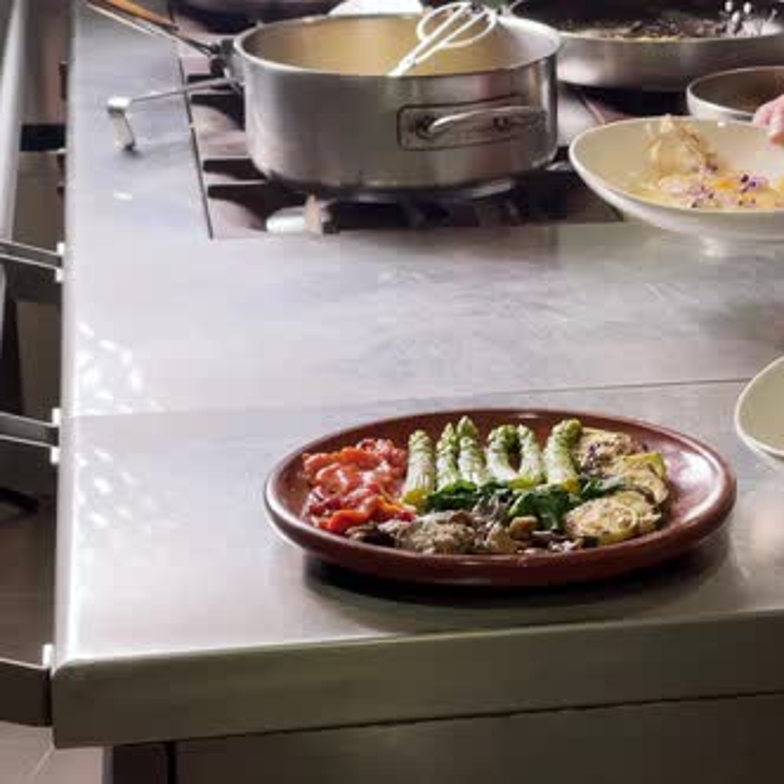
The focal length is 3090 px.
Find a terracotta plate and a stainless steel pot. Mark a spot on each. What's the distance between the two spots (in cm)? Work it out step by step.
Terracotta plate: pixel (518, 570), depth ≈ 177.9 cm
Stainless steel pot: pixel (395, 116), depth ≈ 249.4 cm
Gap across the image ≈ 35.4 cm
Depth gap = 249.4 − 177.9 = 71.5 cm
Straight-line distance = √(gap across the image² + depth gap²) = √(35.4² + 71.5²) = 79.8 cm
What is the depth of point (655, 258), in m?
2.48
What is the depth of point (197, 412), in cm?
207.7
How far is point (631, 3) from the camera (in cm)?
326.9
